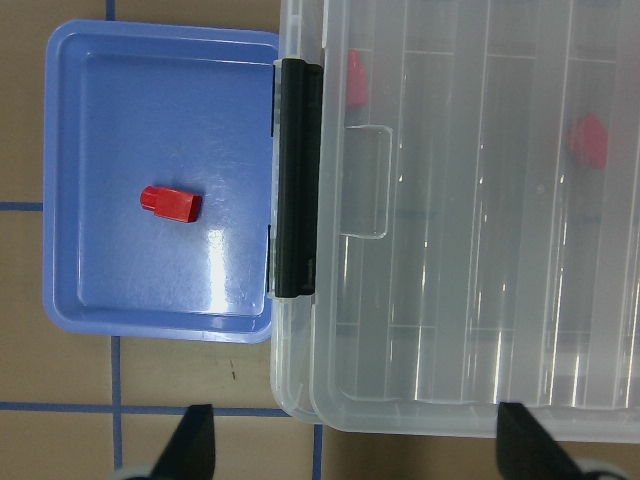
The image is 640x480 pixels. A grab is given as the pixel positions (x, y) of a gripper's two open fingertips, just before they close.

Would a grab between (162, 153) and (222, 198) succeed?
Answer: No

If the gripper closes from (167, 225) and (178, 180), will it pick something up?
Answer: Yes

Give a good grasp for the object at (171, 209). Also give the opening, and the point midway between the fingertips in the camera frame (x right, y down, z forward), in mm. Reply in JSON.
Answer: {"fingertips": [[168, 226], [176, 180]], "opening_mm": 52, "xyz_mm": [-169, -40, 515]}

